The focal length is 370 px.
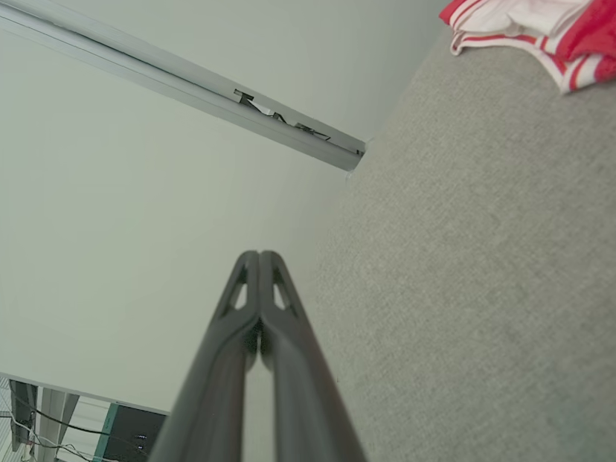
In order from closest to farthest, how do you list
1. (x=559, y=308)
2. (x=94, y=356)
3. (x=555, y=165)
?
(x=559, y=308) < (x=555, y=165) < (x=94, y=356)

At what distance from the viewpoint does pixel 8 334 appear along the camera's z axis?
910 millimetres

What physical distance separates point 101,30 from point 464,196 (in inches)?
23.82

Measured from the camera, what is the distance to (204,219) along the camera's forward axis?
76.4 cm

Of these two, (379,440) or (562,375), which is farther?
(379,440)

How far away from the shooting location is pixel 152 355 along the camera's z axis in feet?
3.309

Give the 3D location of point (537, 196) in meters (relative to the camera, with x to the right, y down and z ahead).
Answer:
(0.109, -0.016, 0.189)

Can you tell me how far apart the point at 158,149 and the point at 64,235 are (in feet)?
1.034

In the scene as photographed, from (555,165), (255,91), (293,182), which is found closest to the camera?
(555,165)

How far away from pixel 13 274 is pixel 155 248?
0.368m

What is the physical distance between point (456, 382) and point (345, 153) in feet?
1.892

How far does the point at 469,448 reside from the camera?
173mm

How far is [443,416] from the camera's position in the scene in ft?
0.624

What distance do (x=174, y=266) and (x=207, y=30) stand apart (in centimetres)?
50.0

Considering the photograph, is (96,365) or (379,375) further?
(96,365)

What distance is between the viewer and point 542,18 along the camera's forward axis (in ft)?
0.649

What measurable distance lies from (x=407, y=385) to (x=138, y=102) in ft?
2.026

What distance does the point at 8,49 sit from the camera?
0.543 metres

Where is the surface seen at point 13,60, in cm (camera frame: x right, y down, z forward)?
(-48.8, -28.5, 55.2)

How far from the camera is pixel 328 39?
0.599m

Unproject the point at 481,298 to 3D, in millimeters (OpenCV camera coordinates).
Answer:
(87, 34, 196)

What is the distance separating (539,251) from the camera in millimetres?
178
